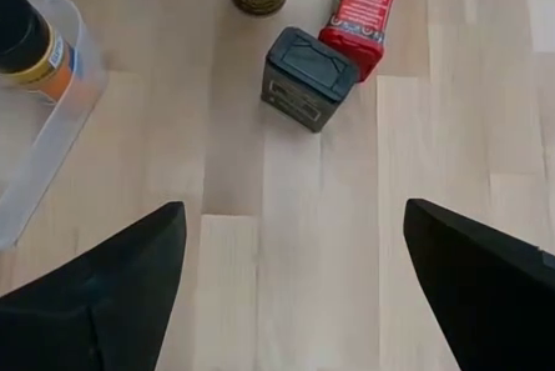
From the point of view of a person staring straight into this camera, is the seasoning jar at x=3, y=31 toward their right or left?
Right
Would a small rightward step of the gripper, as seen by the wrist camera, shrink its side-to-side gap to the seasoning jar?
No
